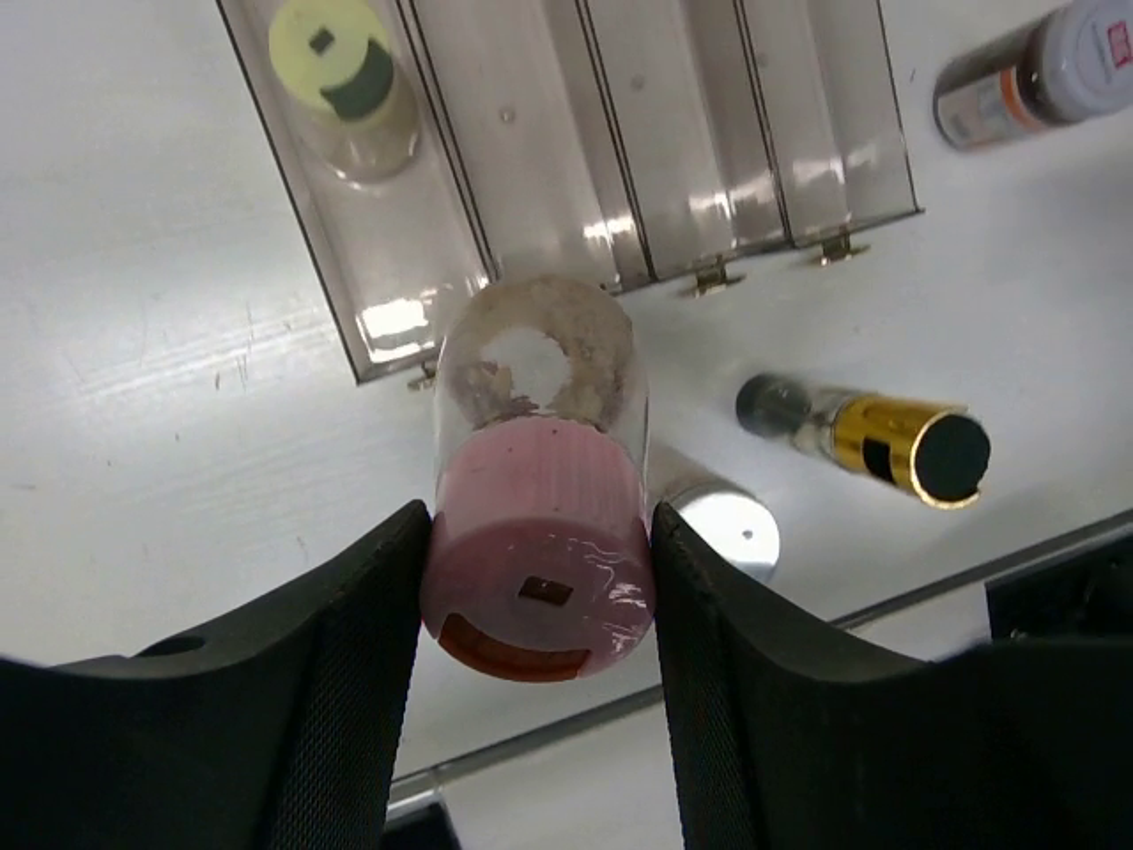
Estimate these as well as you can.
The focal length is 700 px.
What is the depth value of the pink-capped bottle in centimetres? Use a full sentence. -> In this image, the depth of the pink-capped bottle is roughly 12.9 centimeters.
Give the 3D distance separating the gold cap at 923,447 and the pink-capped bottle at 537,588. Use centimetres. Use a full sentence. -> The Euclidean distance from the gold cap at 923,447 to the pink-capped bottle at 537,588 measures 21.4 centimeters.
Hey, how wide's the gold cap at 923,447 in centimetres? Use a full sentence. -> Width-wise, the gold cap at 923,447 comes in at 3.9 centimeters.
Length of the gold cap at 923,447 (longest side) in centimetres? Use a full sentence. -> Taking its longest dimension, the gold cap at 923,447 measures about 6.5 centimeters.
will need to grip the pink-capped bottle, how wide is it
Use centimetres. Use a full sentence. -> Side to side, the width of the pink-capped bottle is about 4.3 centimeters.
